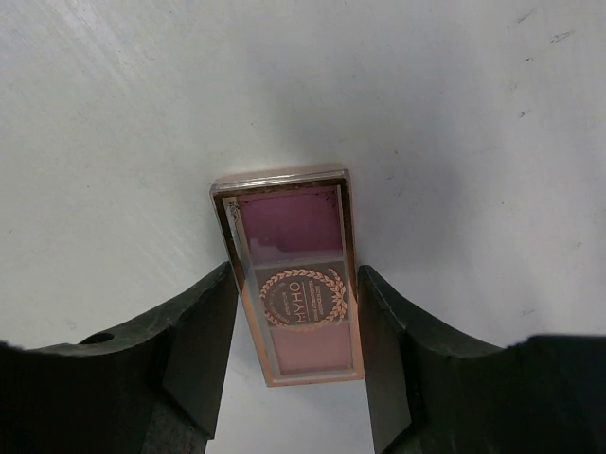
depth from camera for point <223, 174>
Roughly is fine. 13 centimetres
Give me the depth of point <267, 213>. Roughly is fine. 13 centimetres
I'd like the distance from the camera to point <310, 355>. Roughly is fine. 16 centimetres
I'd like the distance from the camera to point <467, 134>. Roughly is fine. 12 centimetres
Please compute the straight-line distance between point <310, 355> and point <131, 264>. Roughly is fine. 8 centimetres
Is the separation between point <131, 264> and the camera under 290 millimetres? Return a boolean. True
